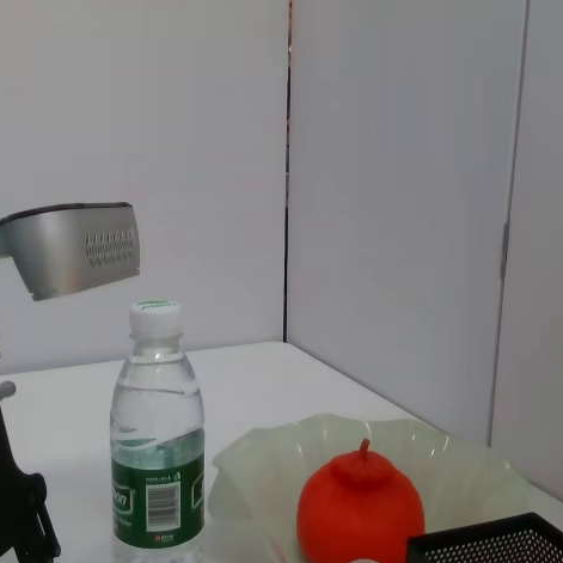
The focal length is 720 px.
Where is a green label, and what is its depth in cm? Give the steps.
Position in the image: (163, 505)
Endpoints: (112, 503), (203, 500)
Size in pixels = sqrt((203 - 112)^2 + (503 - 500)^2) = 91 px
Actual size: about 5.6 cm
Depth = focal length * actual size / size in pixels = 720 * 5.6 / 91 = 44.3 cm
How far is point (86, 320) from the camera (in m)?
0.877
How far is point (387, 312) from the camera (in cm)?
76.9
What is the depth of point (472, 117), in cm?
62.5
